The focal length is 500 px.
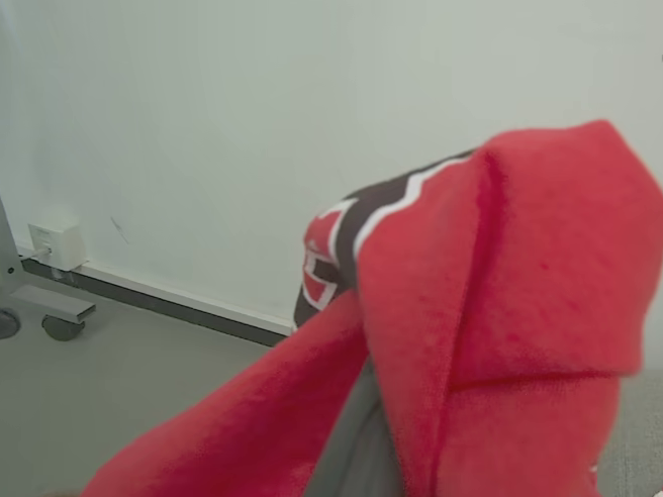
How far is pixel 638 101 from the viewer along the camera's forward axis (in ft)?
1.69

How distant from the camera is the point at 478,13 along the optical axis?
22.62 inches

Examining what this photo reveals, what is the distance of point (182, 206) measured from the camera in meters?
0.95

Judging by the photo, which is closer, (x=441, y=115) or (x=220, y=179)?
(x=441, y=115)

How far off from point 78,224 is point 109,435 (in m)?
0.46

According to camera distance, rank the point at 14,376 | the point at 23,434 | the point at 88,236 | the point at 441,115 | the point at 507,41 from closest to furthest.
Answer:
the point at 507,41 < the point at 441,115 < the point at 23,434 < the point at 14,376 < the point at 88,236

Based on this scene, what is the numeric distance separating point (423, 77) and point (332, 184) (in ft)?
0.72

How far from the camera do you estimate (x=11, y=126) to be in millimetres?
1080

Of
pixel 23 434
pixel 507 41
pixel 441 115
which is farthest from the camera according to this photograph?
pixel 23 434

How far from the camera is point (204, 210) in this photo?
0.93 meters

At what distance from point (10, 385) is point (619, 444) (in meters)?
0.95

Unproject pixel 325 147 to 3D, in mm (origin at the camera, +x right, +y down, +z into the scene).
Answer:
(-7, -149, 757)

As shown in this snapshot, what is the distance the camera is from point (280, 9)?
70.5 cm

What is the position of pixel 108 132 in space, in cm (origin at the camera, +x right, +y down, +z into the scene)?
(-37.6, -19.9, 96.0)

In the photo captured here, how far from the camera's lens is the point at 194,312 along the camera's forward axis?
3.423ft

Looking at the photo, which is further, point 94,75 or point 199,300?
point 199,300

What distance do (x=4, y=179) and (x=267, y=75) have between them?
702 millimetres

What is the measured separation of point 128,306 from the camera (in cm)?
113.4

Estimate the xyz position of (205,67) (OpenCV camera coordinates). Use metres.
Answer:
(-0.182, -0.270, 0.803)

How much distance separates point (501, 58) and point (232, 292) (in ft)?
2.09

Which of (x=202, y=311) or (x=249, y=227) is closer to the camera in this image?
(x=249, y=227)

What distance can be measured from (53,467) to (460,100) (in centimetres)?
76.0

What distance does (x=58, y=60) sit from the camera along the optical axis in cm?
94.8
